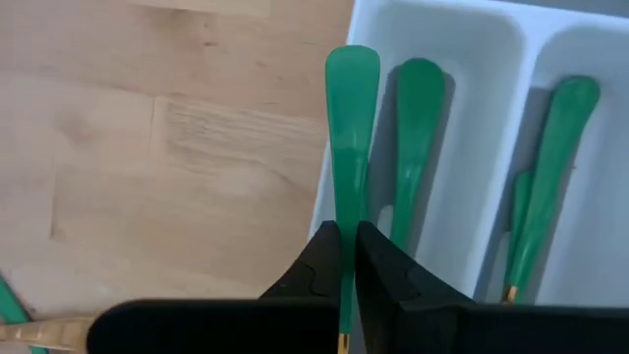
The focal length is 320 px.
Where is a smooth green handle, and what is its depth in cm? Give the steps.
Location: (352, 64)
Opposite edges: (352, 46), (352, 296)
Apparent size = 296 - 46 = 250 px
True size: about 7.8 cm
Depth = focal length * true size / apparent size = 320 * 7.8 / 250 = 10.0 cm
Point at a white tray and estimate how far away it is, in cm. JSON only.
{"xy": [505, 45], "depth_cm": 11.3}
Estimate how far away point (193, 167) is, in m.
0.17
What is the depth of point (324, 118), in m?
0.16
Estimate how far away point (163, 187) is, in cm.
17.6
